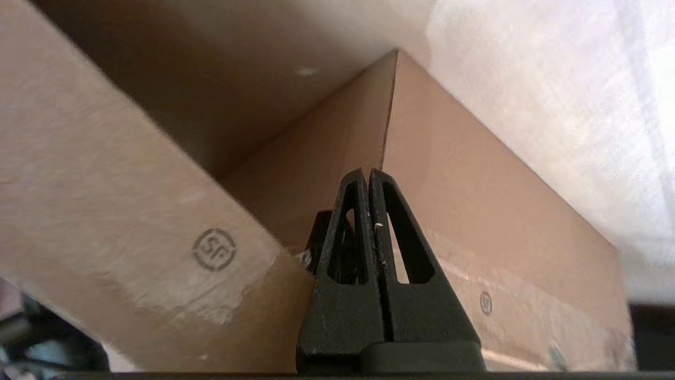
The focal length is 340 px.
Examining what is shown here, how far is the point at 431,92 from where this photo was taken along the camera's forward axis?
0.173 meters

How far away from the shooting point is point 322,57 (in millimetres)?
181

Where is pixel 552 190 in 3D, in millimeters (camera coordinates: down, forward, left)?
(0, 242, -152)

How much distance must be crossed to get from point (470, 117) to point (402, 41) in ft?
0.199

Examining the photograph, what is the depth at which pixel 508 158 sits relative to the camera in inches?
8.20

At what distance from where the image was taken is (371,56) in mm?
174

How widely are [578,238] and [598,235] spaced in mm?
50

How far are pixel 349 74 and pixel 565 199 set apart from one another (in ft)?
0.616

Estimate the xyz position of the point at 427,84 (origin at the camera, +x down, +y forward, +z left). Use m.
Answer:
(-0.054, 0.173, -0.045)

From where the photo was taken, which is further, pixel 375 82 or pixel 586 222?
pixel 586 222

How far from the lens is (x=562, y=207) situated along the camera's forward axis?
0.816 feet

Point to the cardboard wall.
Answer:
[474, 211]

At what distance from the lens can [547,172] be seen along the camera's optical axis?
0.746 ft

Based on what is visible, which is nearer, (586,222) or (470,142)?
(470,142)

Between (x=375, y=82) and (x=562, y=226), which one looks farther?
(x=562, y=226)

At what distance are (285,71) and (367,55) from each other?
5.0 cm

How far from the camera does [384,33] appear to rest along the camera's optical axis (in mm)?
161

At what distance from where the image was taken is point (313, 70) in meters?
0.190
